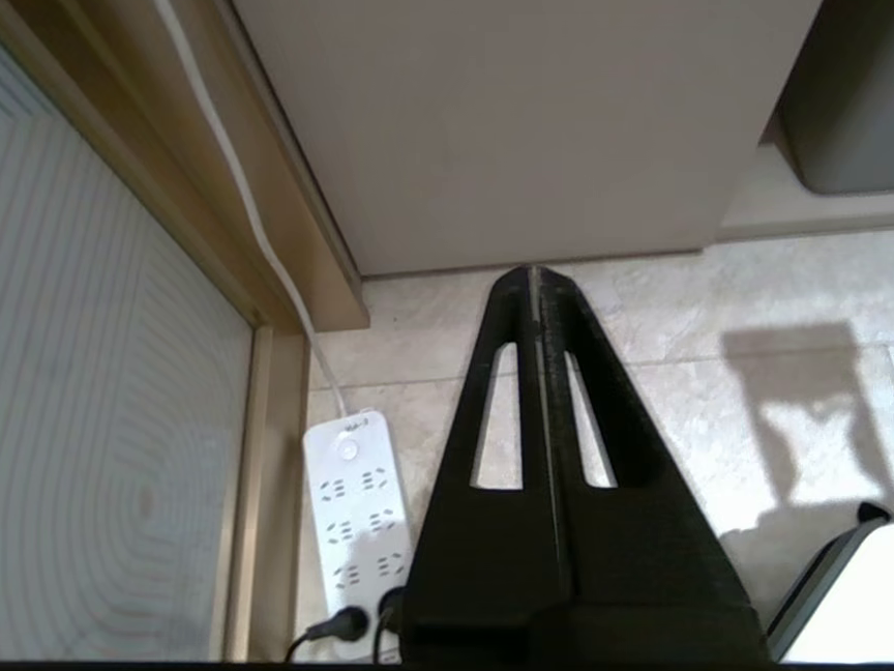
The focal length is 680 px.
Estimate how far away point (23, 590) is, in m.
0.318
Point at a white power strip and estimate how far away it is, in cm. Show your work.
Position in the image: (363, 536)
Endpoints: (345, 418), (376, 624)
Apparent size = √((376 - 345)² + (624 - 418)²) = 208 px
Real size ≈ 18.9 cm
Distance from the camera = focal length × real size / apparent size = 680 × 18.9 / 208 = 61.8 cm
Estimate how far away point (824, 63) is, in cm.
64.2
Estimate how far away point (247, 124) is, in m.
0.452
